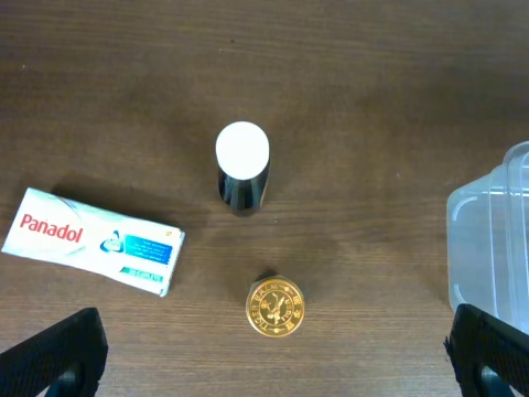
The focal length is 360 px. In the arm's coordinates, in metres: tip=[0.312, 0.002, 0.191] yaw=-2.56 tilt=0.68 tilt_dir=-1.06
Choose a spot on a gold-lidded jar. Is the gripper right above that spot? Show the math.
Gold-lidded jar: pixel (274, 306)
Spot straight below the gripper: (265, 297)
Offset right in the image ≈ 0.007 m
Offset up in the image ≈ -0.006 m
Image right, in the arm's axes = (cos(yaw), sin(yaw)) = (cos(-2.56), sin(-2.56)) = (-0.836, -0.549)
Image up, in the arm's axes = (-sin(yaw), cos(yaw)) = (0.549, -0.836)
Move = offset right * image right + offset up * image up = 0.007 * (-0.836, -0.549) + (-0.006) * (0.549, -0.836) = (-0.009, 0.001) m
Goal = tip + move = (0.312, 0.002) + (-0.009, 0.001) = (0.303, 0.003) m
Distance to move = sqrt((-0.009)^2 + 0.001^2) = 0.009 m
Lined up (within 0.02 m)? 0.009 < 0.02, so yes
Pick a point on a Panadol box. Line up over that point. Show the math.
Panadol box: pixel (93, 239)
Spot straight below the gripper: (265, 297)
Offset right in the image ≈ -0.126 m
Offset up in the image ≈ 0.038 m
Image right, in the arm's axes = (cos(yaw), sin(yaw)) = (cos(-2.56), sin(-2.56)) = (-0.836, -0.549)
Image up, in the arm's axes = (-sin(yaw), cos(yaw)) = (0.549, -0.836)
Move = offset right * image right + offset up * image up = -0.126 * (-0.836, -0.549) + 0.038 * (0.549, -0.836) = (0.126, 0.037) m
Goal = tip + move = (0.312, 0.002) + (0.126, 0.037) = (0.438, 0.039) m
Distance to move = sqrt(0.126^2 + 0.037^2) = 0.131 m
Lined up to begin with (within 0.02 m)? 0.131 >= 0.02, so no
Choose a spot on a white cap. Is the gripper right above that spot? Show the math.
White cap: pixel (244, 165)
Spot straight below the gripper: (265, 297)
Offset right in the image ≈ -0.015 m
Offset up in the image ≈ 0.074 m
Image right, in the arm's axes = (cos(yaw), sin(yaw)) = (cos(-2.56), sin(-2.56)) = (-0.836, -0.549)
Image up, in the arm's axes = (-sin(yaw), cos(yaw)) = (0.549, -0.836)
Move = offset right * image right + offset up * image up = -0.015 * (-0.836, -0.549) + 0.074 * (0.549, -0.836) = (0.053, -0.054) m
Goal = tip + move = (0.312, 0.002) + (0.053, -0.054) = (0.365, -0.052) m
Distance to move = sqrt(0.053^2 + (-0.054)^2) = 0.076 m
Lined up (within 0.02 m)? 0.076 >= 0.02, so no
